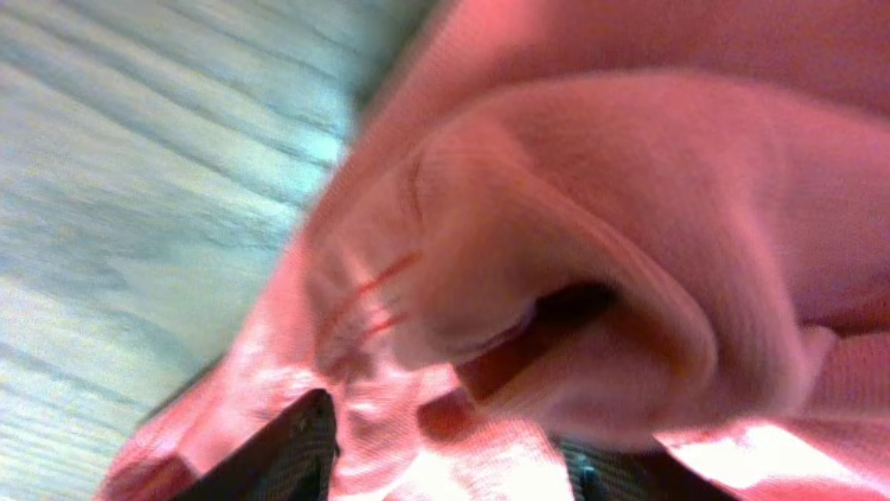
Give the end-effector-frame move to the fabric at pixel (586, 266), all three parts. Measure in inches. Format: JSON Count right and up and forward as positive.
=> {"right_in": 0.9, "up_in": 1.6, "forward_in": -0.4}
